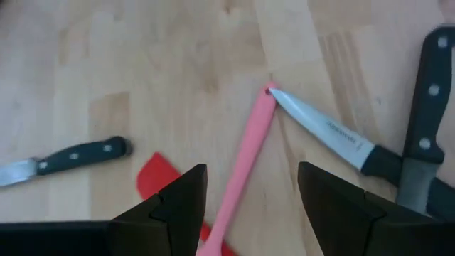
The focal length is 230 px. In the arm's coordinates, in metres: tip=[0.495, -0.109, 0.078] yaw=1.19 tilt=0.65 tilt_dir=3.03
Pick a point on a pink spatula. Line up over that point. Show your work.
Pink spatula: at (245, 150)
Spot straight below the gripper: (262, 180)
Gap right in the picture ≈ -0.012 m
Gap up in the picture ≈ 0.023 m
Picture right, in the arm's axes = (cos(yaw), sin(yaw)) = (cos(1.19), sin(1.19)) = (0.372, 0.928)
Picture up, in the arm's axes = (-sin(yaw), cos(yaw)) = (-0.928, 0.372)
Move = gap right * picture right + gap up * picture up = -0.012 * (0.372, 0.928) + 0.023 * (-0.928, 0.372) = (-0.026, -0.003) m
Goal = tip + move = (0.495, -0.109) + (-0.026, -0.003) = (0.469, -0.112) m
Distance to move = sqrt((-0.026)^2 + (-0.003)^2) = 0.026 m
Lined up before the move (within 0.02 m)? 0.026 >= 0.02, so no
